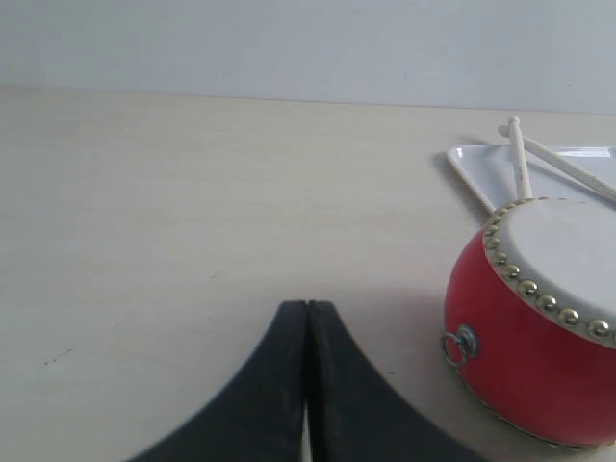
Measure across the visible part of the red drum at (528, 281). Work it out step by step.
Physical size ≈ 13.8 cm
Opposite edges: (528, 199), (528, 432)
Size in the image = 432 - 199 = 233 px
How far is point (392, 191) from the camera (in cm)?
50.3
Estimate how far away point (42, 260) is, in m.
0.372
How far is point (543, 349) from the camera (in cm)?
24.2
